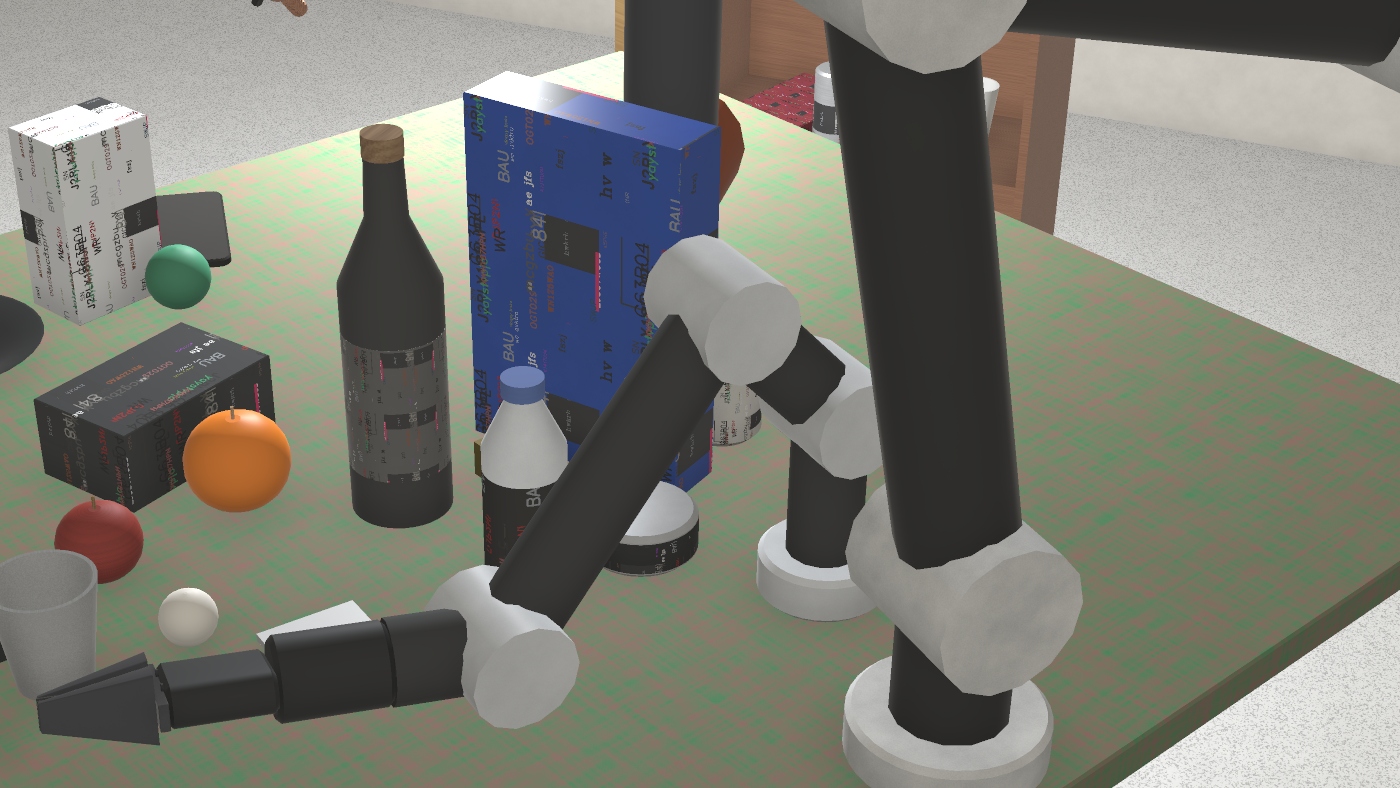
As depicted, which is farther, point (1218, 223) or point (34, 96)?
point (34, 96)

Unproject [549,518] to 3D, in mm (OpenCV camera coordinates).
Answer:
(-93, 77, 1310)

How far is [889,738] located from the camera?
132.2cm

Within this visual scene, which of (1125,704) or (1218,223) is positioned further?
(1218,223)

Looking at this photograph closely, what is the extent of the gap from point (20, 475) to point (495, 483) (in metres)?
0.428

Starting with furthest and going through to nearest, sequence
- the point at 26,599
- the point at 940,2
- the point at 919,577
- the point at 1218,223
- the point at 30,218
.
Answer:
the point at 1218,223 → the point at 30,218 → the point at 26,599 → the point at 919,577 → the point at 940,2

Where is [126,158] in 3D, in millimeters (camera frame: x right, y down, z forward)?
(-492, -202, 1822)

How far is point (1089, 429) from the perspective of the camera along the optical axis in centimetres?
172.4

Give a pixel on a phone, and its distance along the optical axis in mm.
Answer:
(195,224), 2005 mm

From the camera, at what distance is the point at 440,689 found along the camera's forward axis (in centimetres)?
128.4

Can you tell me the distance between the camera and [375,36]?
433.7 cm

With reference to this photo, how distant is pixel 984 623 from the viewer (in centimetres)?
124.7

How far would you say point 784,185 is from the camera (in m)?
2.130

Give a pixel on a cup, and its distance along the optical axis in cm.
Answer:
(49,633), 135.8 cm

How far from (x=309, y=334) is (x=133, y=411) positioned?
10.75 inches

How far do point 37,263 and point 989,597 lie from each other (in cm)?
98.9

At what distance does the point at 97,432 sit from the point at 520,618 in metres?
0.457

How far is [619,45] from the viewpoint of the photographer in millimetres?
3990

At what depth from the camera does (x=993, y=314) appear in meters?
1.166
